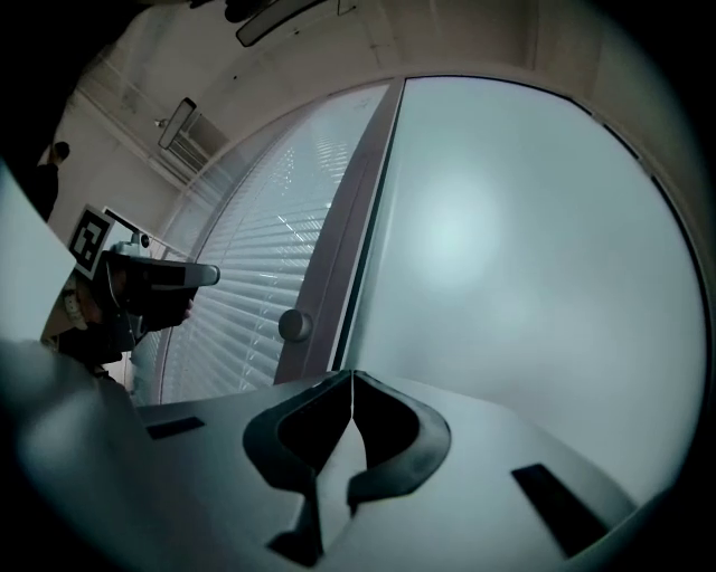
**Looking at this photo, what's the depth of the round knob? Give it in cm.**
14.4cm

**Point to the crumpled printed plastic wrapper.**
Not in the image

**Out of pixel 351,228 and pixel 282,211, which is closer in?**
Pixel 351,228

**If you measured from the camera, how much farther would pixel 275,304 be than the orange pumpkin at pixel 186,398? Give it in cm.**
Not visible

**depth check: pixel 220,219 vs pixel 303,303, which is farther**
Pixel 220,219

